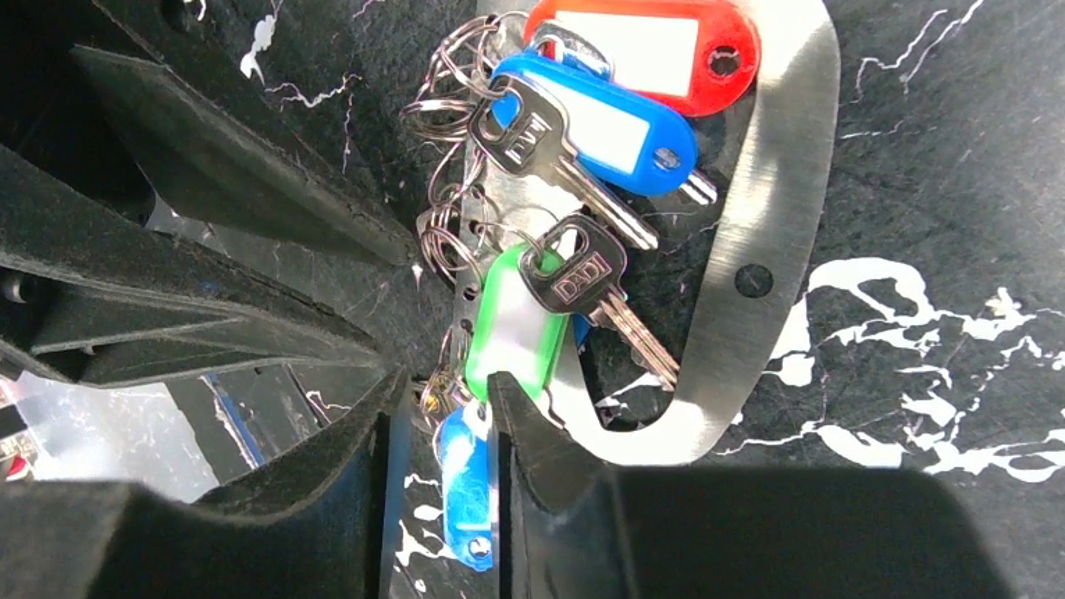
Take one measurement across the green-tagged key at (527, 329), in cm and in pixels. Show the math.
Actual size ~ 2.3 cm
Opposite edges: (478, 317), (561, 337)
Size in pixels = sqrt((561 - 478)**2 + (337 - 317)**2) = 85 px
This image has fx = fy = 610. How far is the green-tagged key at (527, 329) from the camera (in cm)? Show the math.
Depth = focal length * actual size / size in pixels = 610 * 2.3 / 85 = 16.5 cm
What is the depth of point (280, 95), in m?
0.208
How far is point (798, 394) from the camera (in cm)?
13.6
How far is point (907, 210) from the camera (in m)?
0.113
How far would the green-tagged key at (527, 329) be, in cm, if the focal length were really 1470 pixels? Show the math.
Depth = focal length * actual size / size in pixels = 1470 * 2.3 / 85 = 39.8 cm
